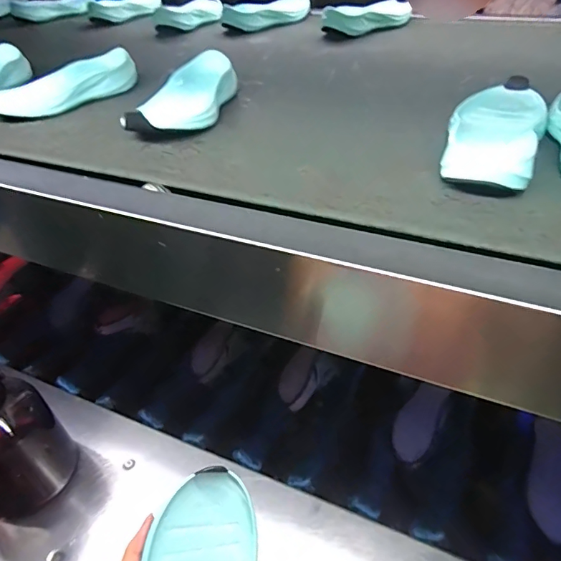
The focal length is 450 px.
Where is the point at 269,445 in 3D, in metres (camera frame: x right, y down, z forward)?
(-0.020, 0.282, 0.745)

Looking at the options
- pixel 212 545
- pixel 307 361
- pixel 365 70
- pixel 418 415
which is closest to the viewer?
pixel 212 545

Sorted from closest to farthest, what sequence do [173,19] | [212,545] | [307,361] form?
[212,545], [307,361], [173,19]

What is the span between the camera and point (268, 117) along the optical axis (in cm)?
54.0

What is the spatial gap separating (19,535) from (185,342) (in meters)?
0.382

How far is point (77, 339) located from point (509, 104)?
0.866 meters

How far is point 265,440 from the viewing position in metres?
0.750

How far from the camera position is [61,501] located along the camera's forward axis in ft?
2.042

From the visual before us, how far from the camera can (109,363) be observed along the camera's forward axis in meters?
0.887

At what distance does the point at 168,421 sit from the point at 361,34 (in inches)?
29.07

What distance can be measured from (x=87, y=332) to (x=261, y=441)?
1.470 feet

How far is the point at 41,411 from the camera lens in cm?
61.6

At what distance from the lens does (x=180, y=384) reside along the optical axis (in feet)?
2.631

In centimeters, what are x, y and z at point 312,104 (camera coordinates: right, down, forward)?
(4.0, -21.8, 56.8)

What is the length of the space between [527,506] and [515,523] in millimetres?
29

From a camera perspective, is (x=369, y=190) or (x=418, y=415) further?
(x=418, y=415)

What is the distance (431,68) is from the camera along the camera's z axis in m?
0.633

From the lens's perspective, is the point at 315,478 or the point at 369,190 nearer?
the point at 369,190

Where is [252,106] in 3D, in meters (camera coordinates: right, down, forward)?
(-0.034, -0.213, 0.566)

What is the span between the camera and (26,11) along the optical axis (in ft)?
3.561

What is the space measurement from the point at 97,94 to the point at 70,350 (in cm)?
53.9

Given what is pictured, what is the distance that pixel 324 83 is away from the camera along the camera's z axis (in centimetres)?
61.8
